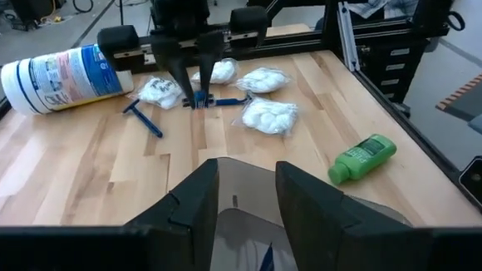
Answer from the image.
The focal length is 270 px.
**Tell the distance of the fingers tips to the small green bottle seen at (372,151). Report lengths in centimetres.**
The gap is 30.3cm.

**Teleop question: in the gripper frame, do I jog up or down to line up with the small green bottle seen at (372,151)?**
The gripper should go down.

